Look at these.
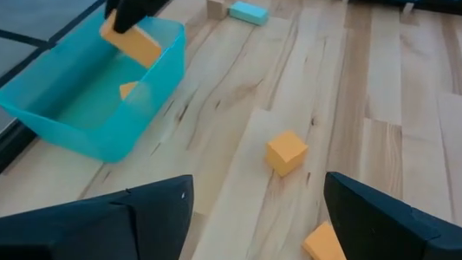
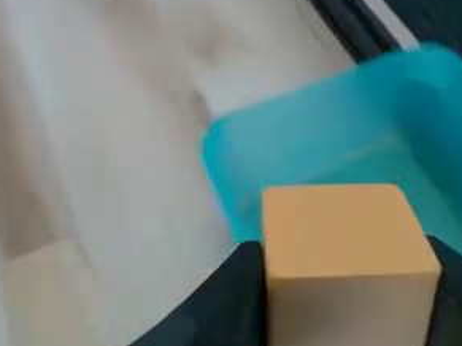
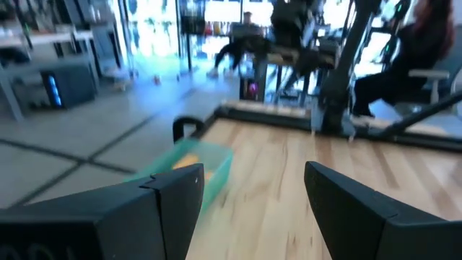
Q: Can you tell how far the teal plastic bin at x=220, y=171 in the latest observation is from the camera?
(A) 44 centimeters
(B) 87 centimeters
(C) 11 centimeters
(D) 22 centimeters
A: A
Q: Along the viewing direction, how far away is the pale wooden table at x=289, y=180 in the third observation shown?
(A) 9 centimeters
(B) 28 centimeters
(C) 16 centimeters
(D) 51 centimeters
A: D
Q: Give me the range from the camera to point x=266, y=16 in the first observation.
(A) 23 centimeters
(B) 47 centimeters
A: B
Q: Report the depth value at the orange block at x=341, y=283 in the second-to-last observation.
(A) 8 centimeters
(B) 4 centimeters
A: A
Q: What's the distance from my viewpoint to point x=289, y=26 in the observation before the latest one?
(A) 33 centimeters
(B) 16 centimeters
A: A
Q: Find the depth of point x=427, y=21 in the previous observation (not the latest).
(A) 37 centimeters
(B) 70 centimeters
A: B
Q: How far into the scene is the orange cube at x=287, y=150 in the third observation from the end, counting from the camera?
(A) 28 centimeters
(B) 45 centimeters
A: A
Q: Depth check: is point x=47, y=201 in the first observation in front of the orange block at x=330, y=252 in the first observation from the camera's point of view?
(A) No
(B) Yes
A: A
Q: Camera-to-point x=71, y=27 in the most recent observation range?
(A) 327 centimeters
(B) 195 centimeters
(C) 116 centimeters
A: A
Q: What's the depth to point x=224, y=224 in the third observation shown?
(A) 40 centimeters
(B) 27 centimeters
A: A
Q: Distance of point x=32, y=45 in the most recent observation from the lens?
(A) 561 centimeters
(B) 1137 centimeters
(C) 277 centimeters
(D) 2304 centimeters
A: C
